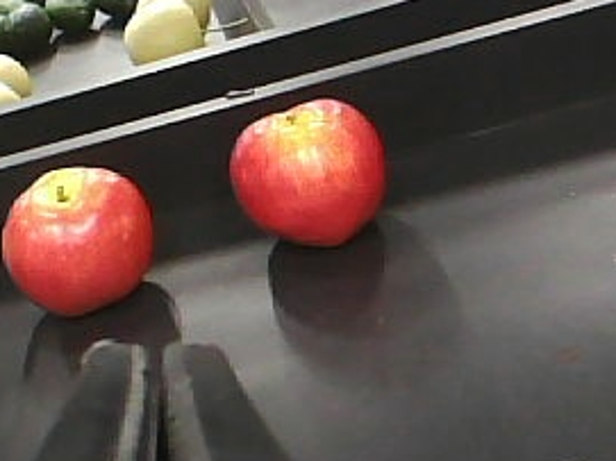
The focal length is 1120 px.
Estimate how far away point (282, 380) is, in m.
0.604
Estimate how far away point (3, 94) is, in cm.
99.9
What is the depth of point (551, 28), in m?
0.775
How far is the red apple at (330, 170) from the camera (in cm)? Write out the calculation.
True span ≈ 9.4 cm
Edges: (240, 202), (382, 153)
Apparent span = √((382 − 240)² + (202 − 153)²) = 150 px
Depth = focal length × true span ÷ apparent span = 1120 × 9.4 ÷ 150 = 70.2 cm
